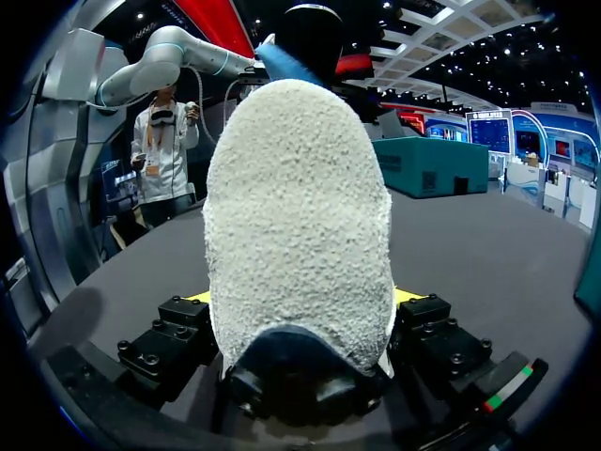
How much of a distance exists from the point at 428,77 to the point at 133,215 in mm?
7499

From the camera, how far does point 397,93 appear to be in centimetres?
510.6

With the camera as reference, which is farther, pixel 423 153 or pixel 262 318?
pixel 423 153

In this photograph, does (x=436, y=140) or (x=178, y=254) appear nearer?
(x=178, y=254)

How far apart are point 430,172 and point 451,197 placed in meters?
0.09

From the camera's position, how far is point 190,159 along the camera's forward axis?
2.33 meters

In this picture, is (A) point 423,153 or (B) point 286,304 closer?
(B) point 286,304

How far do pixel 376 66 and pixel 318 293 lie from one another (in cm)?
673.5

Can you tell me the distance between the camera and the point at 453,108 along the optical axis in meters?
4.63

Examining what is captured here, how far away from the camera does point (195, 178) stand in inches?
94.25

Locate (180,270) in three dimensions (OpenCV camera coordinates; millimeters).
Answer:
(-151, 66, 202)

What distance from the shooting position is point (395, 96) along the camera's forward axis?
509.9 centimetres

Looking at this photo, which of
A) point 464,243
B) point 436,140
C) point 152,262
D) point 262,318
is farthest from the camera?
point 436,140

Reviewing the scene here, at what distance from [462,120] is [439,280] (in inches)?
295.10

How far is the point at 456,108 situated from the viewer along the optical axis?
462.5 cm

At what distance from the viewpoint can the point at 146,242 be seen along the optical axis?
0.955ft

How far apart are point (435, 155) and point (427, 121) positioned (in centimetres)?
639.2

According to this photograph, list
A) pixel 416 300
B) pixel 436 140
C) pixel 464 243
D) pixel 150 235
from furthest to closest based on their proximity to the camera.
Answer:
1. pixel 436 140
2. pixel 150 235
3. pixel 464 243
4. pixel 416 300

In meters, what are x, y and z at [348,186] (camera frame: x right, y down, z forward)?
(0.012, -0.008, 0.055)

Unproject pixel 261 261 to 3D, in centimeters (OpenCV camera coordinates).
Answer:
(-1.2, 1.2, 5.1)

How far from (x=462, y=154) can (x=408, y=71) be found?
6.54 meters

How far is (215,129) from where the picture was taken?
2.29 m

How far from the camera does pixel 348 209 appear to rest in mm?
54
